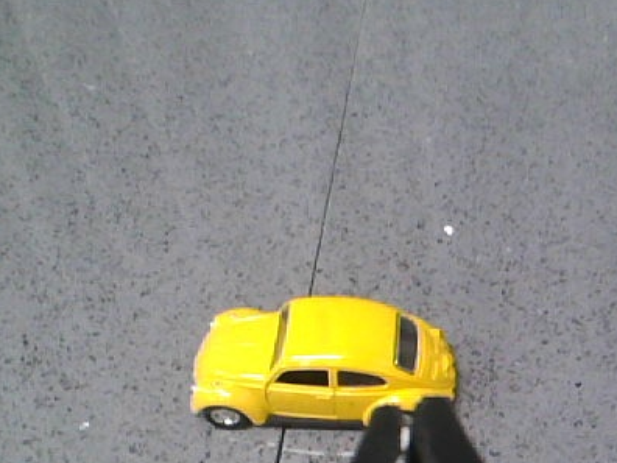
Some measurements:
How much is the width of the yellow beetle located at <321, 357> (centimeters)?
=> Probably around 4.8 cm.
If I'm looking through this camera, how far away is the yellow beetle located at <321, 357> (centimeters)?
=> About 28.6 cm.
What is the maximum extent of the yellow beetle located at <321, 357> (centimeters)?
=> Estimated 10.1 cm.
